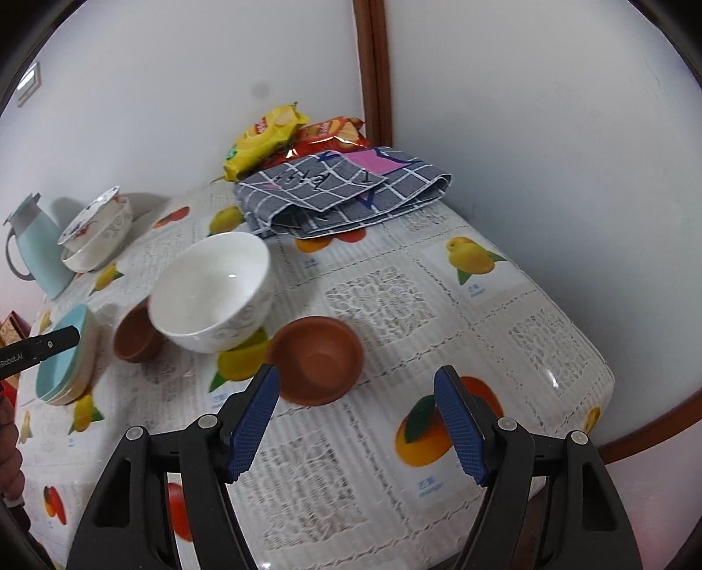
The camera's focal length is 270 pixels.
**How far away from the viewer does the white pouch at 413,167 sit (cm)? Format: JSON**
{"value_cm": null}

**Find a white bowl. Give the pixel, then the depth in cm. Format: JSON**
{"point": [211, 292], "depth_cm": 25.1}

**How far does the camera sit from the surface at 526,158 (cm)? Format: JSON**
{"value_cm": 29.1}

